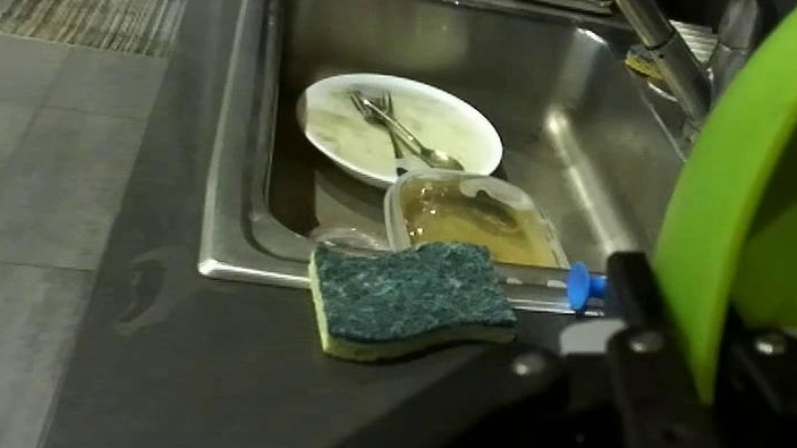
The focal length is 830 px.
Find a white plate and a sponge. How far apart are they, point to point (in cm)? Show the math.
White plate: pixel (439, 117), depth ≈ 92.3 cm
Sponge: pixel (414, 298), depth ≈ 46.2 cm
Difference in the image plane ≈ 16.2 cm
Depth difference = 92.3 - 46.2 = 46.1 cm
Distance = √(difference in the image plane² + depth difference²) = √(16.2² + 46.1²) = 48.9 cm
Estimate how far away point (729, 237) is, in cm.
12.7
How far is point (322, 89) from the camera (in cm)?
88.8
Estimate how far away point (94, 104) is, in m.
2.132
